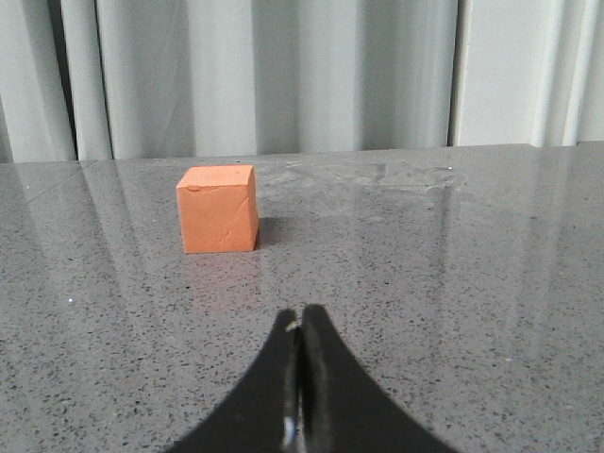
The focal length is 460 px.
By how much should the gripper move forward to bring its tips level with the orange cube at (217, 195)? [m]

0.271m

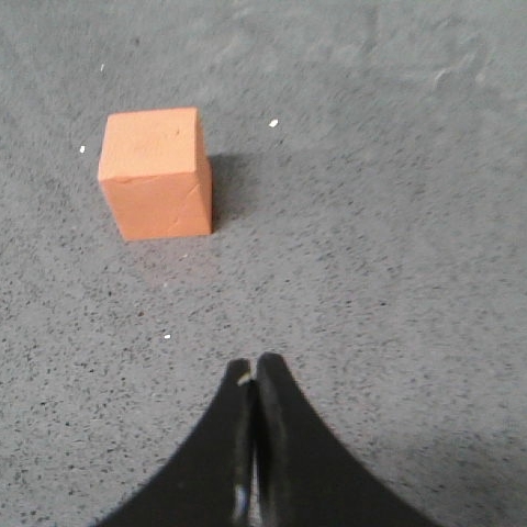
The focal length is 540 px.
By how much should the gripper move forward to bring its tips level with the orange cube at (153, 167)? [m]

0.223m

